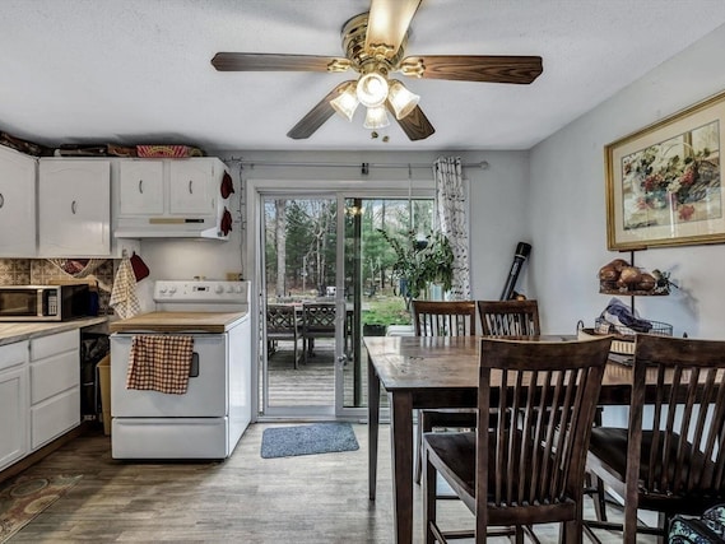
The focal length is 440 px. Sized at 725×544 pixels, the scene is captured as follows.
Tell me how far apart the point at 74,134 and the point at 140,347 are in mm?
1698

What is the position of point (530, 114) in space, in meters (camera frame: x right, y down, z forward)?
(1.10, -1.03, 2.85)

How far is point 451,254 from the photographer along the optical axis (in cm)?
347

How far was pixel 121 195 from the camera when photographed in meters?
3.33

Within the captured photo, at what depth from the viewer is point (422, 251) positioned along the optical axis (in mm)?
3647

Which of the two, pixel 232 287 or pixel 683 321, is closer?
pixel 683 321

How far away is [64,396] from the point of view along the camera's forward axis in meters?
3.11

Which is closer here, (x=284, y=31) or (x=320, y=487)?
(x=284, y=31)

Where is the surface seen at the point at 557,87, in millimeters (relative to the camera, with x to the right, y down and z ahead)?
(1081, -1024, 2414)

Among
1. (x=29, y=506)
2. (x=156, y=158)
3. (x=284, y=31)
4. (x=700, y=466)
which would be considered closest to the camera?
(x=700, y=466)

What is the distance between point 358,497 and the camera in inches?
99.3

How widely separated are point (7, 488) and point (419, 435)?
2.48 m

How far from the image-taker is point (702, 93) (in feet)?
6.24

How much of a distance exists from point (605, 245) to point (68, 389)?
12.3ft

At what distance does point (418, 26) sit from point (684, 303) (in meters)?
1.72

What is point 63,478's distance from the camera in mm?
2754

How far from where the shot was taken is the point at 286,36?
1.88 meters

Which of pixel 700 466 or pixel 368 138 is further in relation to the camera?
pixel 368 138

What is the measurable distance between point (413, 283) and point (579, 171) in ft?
4.71

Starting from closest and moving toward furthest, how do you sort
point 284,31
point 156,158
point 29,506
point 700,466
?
point 700,466
point 284,31
point 29,506
point 156,158

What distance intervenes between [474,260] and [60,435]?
338 cm

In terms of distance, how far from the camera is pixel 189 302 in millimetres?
3589

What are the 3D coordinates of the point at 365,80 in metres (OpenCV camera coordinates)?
(0.01, -0.72, 1.65)
